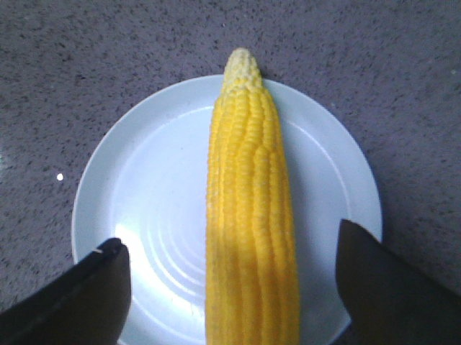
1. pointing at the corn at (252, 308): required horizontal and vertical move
Right 0.9 cm, down 5.7 cm.
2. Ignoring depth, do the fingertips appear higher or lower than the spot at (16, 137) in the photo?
Lower.
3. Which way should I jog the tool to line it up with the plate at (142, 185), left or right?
Left.
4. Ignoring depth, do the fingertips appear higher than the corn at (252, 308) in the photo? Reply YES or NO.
YES.
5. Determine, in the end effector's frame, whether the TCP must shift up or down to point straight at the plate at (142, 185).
Down.
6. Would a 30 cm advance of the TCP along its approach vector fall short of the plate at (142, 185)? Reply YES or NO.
NO.
